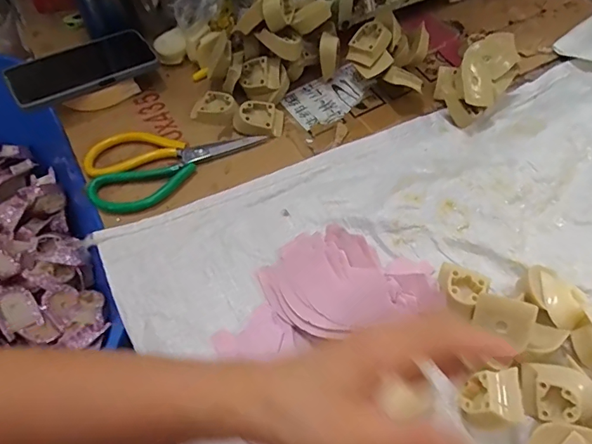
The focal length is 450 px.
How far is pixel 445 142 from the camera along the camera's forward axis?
0.51m

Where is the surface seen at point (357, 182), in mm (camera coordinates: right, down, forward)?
(66, -42, 481)

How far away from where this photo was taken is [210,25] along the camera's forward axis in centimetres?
57.9

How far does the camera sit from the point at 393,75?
20.57 inches

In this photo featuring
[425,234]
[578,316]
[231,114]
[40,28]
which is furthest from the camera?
[40,28]

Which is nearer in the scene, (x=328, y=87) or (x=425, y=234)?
(x=425, y=234)

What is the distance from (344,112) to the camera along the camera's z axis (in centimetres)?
54.0

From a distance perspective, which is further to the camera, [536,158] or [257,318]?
[536,158]

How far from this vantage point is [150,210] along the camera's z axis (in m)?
0.46

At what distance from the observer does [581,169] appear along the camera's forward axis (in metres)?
0.47

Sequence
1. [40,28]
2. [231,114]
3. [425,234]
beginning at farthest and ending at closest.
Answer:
[40,28] > [231,114] > [425,234]

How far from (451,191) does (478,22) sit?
0.33m

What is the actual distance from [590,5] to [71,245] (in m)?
0.79

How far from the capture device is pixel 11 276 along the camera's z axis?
1.768 ft

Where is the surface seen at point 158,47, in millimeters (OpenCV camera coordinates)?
(-179, -227, 594)

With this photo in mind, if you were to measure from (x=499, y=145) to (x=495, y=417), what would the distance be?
290mm

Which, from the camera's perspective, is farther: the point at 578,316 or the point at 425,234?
the point at 425,234

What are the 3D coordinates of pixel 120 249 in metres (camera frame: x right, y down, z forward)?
(-0.169, 0.027, 0.440)

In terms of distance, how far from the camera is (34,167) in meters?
0.73

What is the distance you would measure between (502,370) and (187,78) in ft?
1.59

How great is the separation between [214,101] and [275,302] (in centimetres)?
26.7

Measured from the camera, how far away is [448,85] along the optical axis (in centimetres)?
51.1

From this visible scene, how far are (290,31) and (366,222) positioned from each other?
0.24 metres
